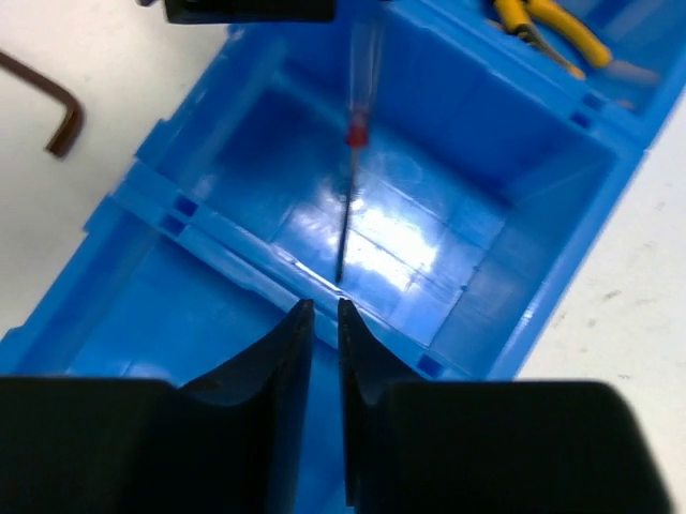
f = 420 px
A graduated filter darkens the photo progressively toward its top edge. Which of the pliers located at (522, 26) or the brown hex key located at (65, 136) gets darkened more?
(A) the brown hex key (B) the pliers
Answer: (B) the pliers
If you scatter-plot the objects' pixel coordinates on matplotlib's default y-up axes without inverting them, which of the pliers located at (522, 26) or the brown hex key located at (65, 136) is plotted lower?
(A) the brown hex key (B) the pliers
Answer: (B) the pliers
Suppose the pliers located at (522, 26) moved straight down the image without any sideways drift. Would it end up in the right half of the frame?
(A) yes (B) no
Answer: (A) yes
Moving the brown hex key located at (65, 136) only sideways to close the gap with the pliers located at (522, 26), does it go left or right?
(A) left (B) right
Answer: (B) right
